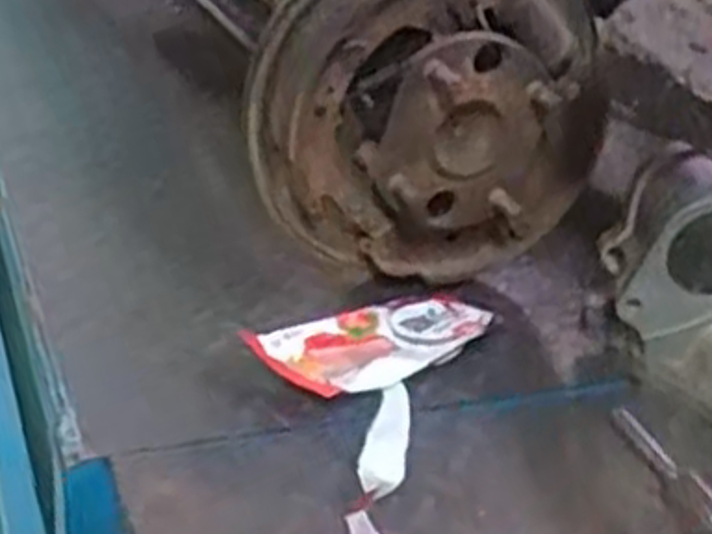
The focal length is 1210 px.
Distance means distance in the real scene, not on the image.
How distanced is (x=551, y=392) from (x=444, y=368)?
75 mm

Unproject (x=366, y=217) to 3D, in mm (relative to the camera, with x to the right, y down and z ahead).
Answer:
(7, -36, 881)

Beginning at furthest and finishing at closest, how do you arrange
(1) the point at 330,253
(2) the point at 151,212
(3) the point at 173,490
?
(2) the point at 151,212, (1) the point at 330,253, (3) the point at 173,490

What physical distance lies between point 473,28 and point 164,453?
14.03 inches

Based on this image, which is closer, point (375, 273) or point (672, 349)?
point (672, 349)

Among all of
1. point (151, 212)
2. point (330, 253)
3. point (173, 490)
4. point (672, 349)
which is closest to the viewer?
point (173, 490)

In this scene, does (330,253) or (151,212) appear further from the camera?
(151,212)

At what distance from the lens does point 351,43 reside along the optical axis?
80.1cm

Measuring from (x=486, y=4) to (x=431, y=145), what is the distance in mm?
103

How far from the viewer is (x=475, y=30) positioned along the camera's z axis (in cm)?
82.7

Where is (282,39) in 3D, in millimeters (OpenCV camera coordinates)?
(-49, -153, 820)

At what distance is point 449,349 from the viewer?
32.26 inches

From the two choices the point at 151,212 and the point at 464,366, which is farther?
the point at 151,212

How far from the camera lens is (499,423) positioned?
76.7 centimetres

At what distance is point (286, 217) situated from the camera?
88.6cm

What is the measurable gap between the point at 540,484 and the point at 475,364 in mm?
148

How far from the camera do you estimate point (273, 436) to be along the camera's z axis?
2.374 feet

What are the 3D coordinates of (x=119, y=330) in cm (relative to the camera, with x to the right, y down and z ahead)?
(-16.6, 4.5, 86.7)

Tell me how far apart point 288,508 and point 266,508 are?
1.2cm

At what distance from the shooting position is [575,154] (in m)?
0.876

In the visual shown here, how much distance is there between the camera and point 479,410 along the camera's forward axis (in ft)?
2.567

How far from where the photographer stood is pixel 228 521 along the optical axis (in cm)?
64.4

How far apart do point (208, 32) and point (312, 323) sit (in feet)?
2.330
